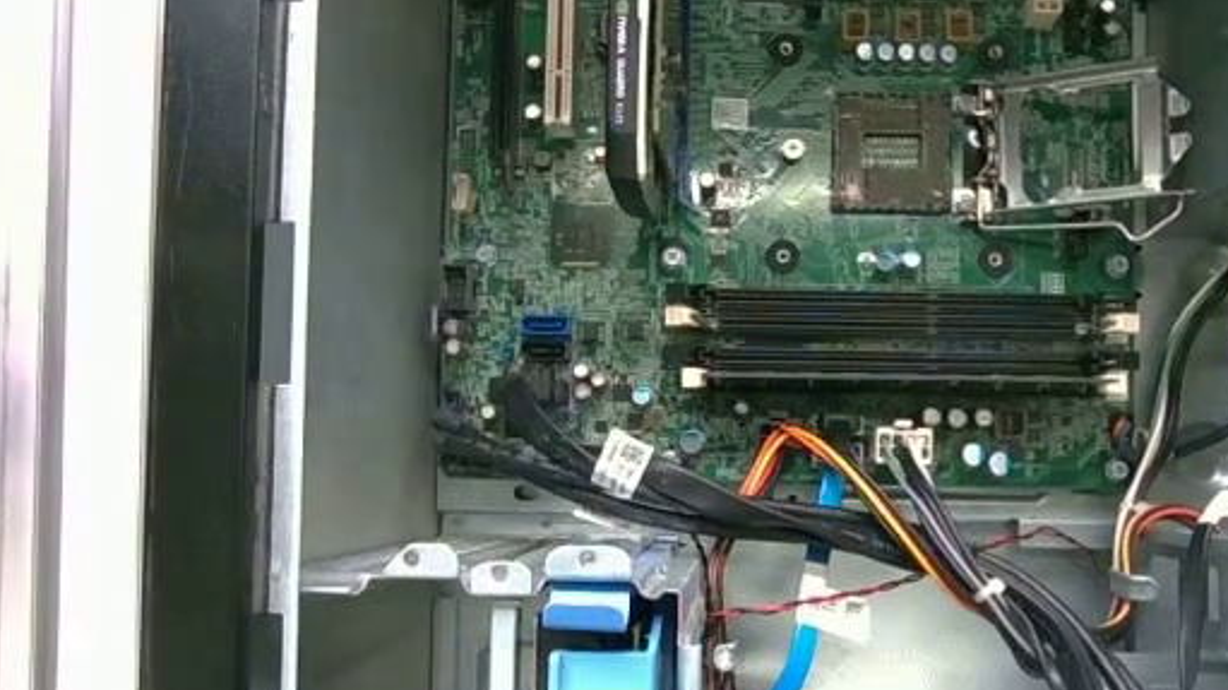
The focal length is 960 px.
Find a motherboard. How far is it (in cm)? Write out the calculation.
Position in the image: (736, 183)
Endpoints: (449, 146), (1136, 171)
Size in pixels = sqrt((1136 - 449)^2 + (171 - 146)^2) = 687 px
True size ≈ 24.1 cm
Distance from the camera = focal length * true size / size in pixels = 960 * 24.1 / 687 = 33.7 cm
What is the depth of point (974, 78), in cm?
33.8
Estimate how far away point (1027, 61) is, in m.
0.338
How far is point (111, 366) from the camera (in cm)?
35.7
